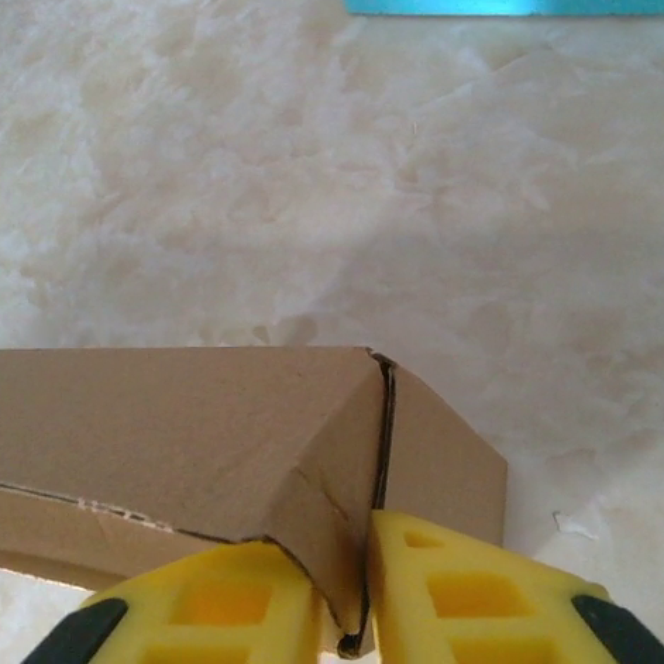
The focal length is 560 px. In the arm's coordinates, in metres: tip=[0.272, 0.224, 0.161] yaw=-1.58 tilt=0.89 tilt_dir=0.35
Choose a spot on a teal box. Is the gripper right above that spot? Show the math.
Teal box: at (384, 7)
Going straight down, the gripper lands at: (355, 541)
Gap right in the image ~ -0.038 m (measured in the arm's xy plane; from this camera angle, the point appears right of the landing spot)
Gap up in the image ~ 0.305 m
Image right, in the arm's axes = (cos(yaw), sin(yaw)) = (cos(-1.58), sin(-1.58)) = (-0.009, -1.000)
Image up, in the arm's axes = (-sin(yaw), cos(yaw)) = (1.000, -0.009)
Move = gap right * image right + gap up * image up = -0.038 * (-0.009, -1.000) + 0.305 * (1.000, -0.009) = (0.305, 0.035) m
New position = tip + move = (0.272, 0.224) + (0.305, 0.035) = (0.577, 0.259) m
Length of the move = sqrt(0.305**2 + 0.035**2) = 0.307 m
Lined up (within 0.02 m)? 0.307 >= 0.02, so no
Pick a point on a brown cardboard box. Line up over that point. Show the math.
Brown cardboard box: at (86, 467)
Going straight down, the gripper lands at: (355, 541)
Gap right in the image ~ -0.040 m
Gap up in the image ~ 0.012 m
Image right, in the arm's axes = (cos(yaw), sin(yaw)) = (cos(-1.58), sin(-1.58)) = (-0.009, -1.000)
Image up, in the arm's axes = (-sin(yaw), cos(yaw)) = (1.000, -0.009)
Move = gap right * image right + gap up * image up = -0.040 * (-0.009, -1.000) + 0.012 * (1.000, -0.009) = (0.012, 0.040) m
New position = tip + move = (0.272, 0.224) + (0.012, 0.040) = (0.284, 0.264) m
Length of the move = sqrt(0.012**2 + 0.040**2) = 0.042 m
Already lined up (within 0.02 m)? 0.042 >= 0.02, so no
